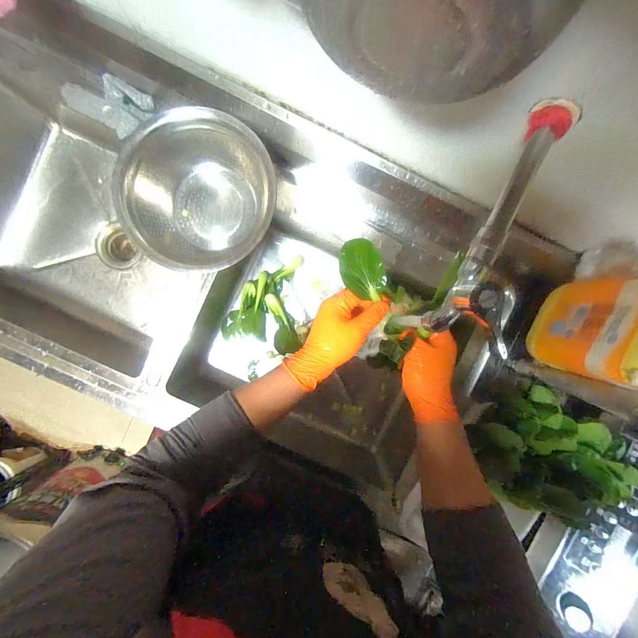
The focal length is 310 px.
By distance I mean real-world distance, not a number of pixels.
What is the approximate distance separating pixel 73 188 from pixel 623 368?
109.2 cm

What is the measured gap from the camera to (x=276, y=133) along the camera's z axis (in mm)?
488

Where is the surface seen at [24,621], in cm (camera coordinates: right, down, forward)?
(-17.5, 18.0, 18.0)

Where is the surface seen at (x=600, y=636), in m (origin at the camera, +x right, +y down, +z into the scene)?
(0.448, 0.508, 0.472)

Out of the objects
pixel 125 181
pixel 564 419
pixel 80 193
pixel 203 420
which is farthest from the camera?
pixel 80 193

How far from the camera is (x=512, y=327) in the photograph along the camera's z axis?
1.970 feet

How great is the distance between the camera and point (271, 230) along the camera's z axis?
2.471ft

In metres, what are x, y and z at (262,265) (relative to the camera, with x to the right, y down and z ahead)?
(-0.140, -0.132, 0.769)

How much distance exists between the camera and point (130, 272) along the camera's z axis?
0.77m

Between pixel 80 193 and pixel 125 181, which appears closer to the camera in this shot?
pixel 125 181

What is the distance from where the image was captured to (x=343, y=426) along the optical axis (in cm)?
79.6

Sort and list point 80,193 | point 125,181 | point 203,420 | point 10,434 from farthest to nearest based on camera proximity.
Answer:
point 10,434 > point 80,193 > point 125,181 > point 203,420

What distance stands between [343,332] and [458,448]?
0.695ft

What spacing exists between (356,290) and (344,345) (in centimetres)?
7.5

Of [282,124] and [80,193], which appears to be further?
[80,193]

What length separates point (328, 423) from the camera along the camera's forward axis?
31.34 inches

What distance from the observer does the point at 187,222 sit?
586 millimetres

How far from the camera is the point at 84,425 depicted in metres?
1.53

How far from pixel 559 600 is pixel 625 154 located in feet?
2.31

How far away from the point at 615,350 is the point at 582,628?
496 millimetres

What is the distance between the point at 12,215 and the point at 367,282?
900 millimetres

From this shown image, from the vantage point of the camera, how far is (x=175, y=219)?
578mm
